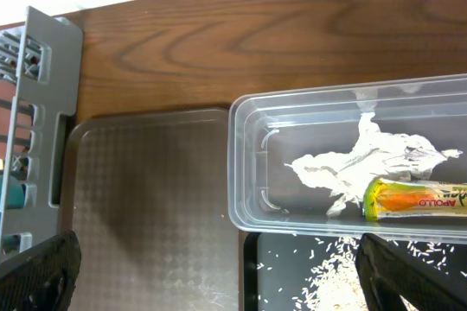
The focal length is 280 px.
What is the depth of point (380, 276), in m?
0.082
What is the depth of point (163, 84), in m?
0.432
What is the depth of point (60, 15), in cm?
52.2
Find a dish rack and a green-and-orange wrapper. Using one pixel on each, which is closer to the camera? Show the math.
Dish rack: at (28, 54), depth ≈ 41.0 cm
Green-and-orange wrapper: at (396, 199), depth ≈ 28.6 cm
Depths: 28.6 < 41.0
Closer: green-and-orange wrapper
